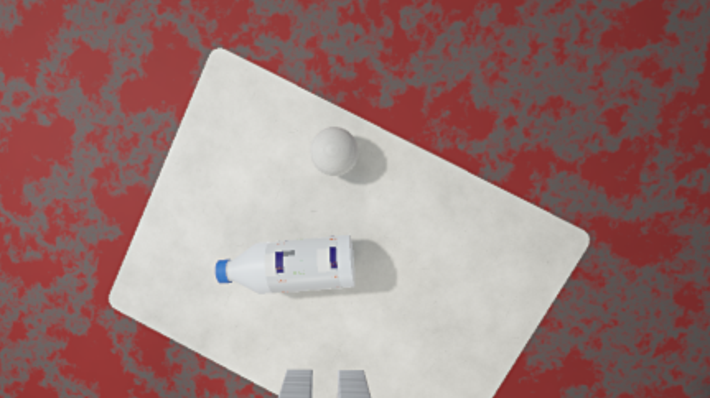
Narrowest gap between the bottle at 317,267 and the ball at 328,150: 7.1 cm
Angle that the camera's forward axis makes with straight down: 3 deg
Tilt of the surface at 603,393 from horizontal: 0 deg
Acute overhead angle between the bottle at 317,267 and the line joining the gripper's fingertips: 7 deg
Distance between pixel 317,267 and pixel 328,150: 13.1 cm
